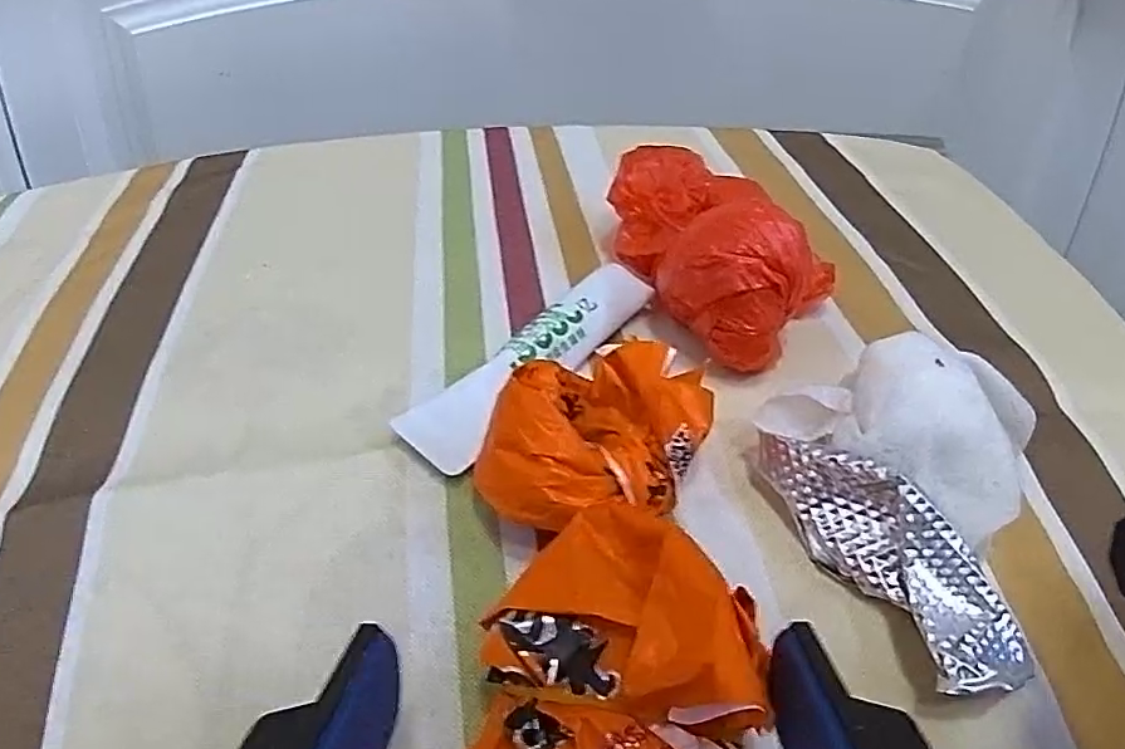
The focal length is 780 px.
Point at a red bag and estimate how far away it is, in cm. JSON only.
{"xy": [727, 263], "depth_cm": 19.5}
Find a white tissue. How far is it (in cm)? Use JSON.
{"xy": [923, 411], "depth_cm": 16.7}
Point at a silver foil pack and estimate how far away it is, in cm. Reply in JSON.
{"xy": [867, 524], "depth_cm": 16.4}
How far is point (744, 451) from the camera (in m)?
0.20
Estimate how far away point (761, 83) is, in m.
0.48
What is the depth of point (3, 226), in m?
0.29
